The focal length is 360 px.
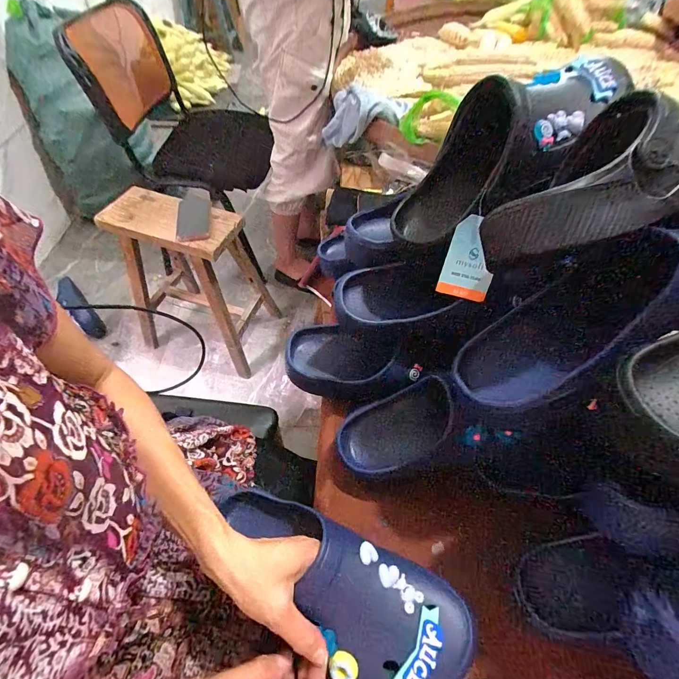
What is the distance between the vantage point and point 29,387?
20.9 cm

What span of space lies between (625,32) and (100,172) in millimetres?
2099

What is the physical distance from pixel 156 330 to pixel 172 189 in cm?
50.7

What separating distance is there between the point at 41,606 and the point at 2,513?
0.070 metres

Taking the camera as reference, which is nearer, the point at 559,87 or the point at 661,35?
the point at 559,87

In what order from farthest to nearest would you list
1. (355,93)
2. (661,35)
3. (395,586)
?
(661,35), (355,93), (395,586)

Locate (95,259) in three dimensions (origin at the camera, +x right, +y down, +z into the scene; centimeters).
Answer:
(-117.1, -38.3, 169.7)

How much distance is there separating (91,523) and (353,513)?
274 millimetres

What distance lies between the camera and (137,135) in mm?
1737

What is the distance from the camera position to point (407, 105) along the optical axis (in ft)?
2.800

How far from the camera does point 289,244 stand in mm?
1586

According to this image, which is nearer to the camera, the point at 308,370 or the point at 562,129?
the point at 562,129

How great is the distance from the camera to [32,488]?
0.198 meters

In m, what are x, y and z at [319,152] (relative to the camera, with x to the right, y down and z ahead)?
(-0.054, -0.516, 0.980)

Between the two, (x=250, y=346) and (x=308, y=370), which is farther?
(x=250, y=346)

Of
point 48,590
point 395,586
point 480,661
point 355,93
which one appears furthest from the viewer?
point 355,93

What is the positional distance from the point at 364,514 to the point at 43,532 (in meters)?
0.310

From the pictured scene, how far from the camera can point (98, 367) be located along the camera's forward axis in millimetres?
348

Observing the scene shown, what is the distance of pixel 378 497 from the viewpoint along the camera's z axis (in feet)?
1.371

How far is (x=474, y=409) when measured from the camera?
1.190ft

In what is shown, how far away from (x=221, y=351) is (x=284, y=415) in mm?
356

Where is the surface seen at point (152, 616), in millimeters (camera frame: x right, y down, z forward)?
(-182, 269, 347)

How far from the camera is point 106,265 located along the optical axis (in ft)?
5.595
